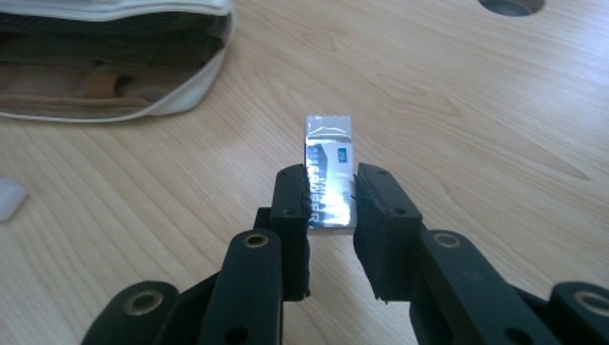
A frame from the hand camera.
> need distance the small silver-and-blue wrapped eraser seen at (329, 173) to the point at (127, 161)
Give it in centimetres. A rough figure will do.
roughly 16 centimetres
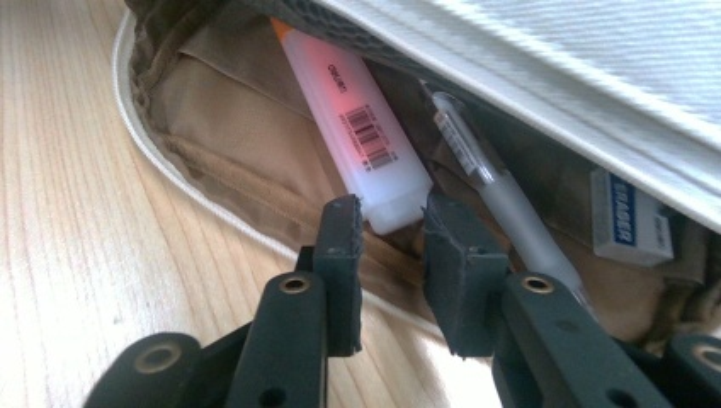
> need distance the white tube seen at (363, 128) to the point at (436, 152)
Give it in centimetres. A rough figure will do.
roughly 4 centimetres
